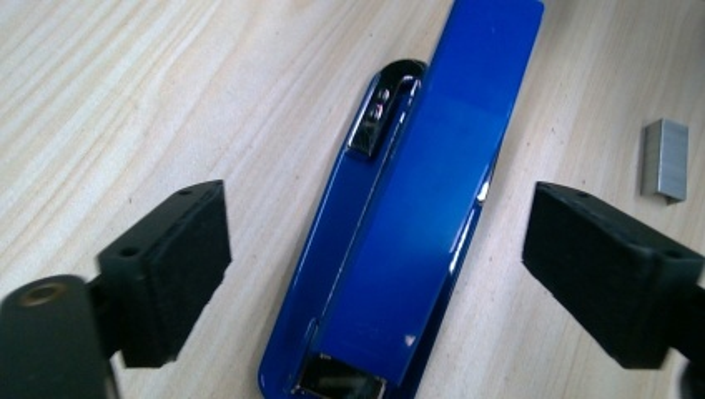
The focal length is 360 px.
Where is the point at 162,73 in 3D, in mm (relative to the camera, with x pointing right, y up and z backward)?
(-77, 51, -145)

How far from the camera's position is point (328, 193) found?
12.7cm

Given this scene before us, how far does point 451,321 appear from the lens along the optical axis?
0.421ft

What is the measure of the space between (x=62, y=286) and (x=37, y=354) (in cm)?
1.5

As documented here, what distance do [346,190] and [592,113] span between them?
0.402 ft

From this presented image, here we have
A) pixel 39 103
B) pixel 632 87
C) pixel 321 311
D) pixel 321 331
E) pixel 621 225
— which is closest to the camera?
pixel 621 225

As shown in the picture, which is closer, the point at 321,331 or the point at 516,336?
the point at 321,331

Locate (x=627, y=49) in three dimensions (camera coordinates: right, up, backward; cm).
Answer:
(13.7, 7.4, -17.7)

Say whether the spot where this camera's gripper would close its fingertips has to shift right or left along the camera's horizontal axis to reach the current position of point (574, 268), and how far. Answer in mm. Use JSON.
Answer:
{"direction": "right", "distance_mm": 37}

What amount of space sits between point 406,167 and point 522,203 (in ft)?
0.262

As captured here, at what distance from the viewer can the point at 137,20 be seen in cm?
15.1

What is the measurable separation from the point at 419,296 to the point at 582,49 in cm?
16.1

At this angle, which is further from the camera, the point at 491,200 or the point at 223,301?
the point at 491,200

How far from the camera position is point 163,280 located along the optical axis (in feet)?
0.212

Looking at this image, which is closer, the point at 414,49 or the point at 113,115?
the point at 113,115

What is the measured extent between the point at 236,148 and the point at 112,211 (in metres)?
0.049

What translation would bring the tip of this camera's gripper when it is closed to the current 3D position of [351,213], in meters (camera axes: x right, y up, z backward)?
(-0.010, 0.002, -0.012)

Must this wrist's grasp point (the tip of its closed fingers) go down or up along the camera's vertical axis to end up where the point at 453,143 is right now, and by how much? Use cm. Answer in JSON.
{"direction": "up", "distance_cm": 2.0}

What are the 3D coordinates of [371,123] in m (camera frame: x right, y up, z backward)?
(0.008, 0.027, -0.129)

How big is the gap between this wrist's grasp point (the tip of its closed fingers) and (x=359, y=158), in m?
0.027

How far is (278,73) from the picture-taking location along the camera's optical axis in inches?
5.94

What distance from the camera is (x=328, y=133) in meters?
0.145

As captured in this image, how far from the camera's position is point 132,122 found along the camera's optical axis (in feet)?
0.452

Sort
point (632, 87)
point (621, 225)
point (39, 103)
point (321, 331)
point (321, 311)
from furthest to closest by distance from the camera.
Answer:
point (632, 87) → point (39, 103) → point (321, 311) → point (321, 331) → point (621, 225)

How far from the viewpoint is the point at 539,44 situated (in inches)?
6.73

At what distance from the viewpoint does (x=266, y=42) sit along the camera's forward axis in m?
0.155

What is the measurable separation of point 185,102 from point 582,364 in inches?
7.08
